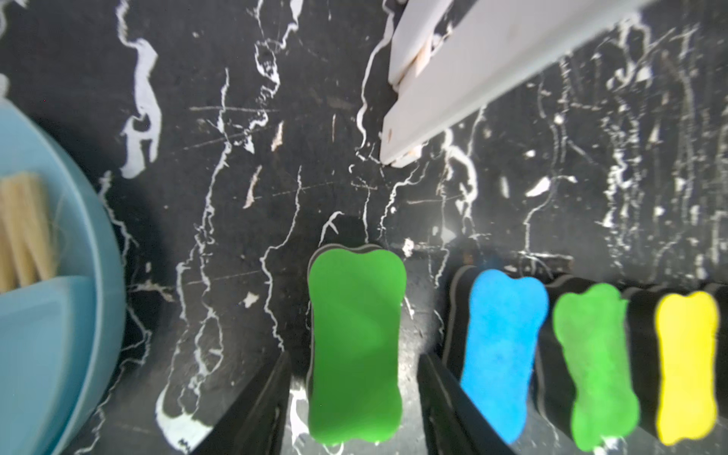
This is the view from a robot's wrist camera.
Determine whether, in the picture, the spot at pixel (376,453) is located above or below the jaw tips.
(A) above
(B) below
(B)
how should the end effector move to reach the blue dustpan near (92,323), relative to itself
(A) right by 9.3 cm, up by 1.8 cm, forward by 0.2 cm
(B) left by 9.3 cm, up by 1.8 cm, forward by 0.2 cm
(B)
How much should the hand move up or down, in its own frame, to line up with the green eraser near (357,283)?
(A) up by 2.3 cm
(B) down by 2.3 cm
(A)
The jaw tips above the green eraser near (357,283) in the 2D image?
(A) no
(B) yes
(A)
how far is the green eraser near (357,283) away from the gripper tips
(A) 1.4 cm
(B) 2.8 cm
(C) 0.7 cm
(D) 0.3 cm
(B)
